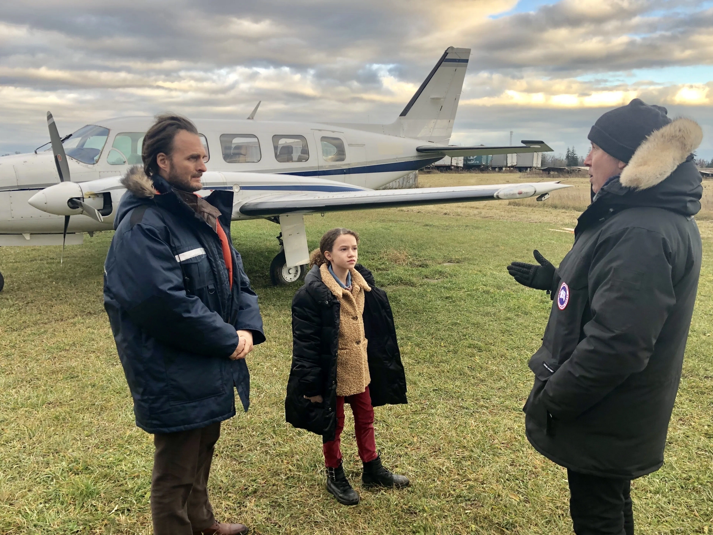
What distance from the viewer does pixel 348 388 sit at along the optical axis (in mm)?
2553

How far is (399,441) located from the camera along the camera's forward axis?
3.26 metres

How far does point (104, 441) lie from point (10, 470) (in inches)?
21.0

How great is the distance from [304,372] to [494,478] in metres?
1.44

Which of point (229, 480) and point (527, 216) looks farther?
point (527, 216)

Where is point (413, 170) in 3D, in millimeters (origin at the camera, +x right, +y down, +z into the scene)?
(1408, -2413, 11355)

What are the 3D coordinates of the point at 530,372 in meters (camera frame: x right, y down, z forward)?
(1.69, 1.02, 4.46)

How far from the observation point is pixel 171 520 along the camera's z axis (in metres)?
1.90

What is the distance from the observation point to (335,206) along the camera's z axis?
700cm

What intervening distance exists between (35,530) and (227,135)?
266 inches

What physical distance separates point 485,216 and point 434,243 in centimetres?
697

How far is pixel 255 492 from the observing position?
109 inches

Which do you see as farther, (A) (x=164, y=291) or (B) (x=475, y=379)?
(B) (x=475, y=379)

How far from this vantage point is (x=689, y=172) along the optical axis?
1624 mm

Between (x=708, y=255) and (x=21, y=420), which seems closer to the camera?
(x=21, y=420)

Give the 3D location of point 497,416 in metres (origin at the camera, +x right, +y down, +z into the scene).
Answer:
(1.11, 1.16, 3.59)

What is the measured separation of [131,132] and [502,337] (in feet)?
20.9

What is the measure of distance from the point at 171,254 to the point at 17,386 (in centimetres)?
337

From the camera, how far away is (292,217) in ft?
24.3

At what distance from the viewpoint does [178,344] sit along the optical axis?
1.77 meters

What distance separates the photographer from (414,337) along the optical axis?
5330 mm

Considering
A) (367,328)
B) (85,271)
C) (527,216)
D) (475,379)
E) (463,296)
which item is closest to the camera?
(367,328)

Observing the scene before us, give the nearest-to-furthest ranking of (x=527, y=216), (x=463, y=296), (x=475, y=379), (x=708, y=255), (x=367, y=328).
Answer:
1. (x=367, y=328)
2. (x=475, y=379)
3. (x=463, y=296)
4. (x=708, y=255)
5. (x=527, y=216)
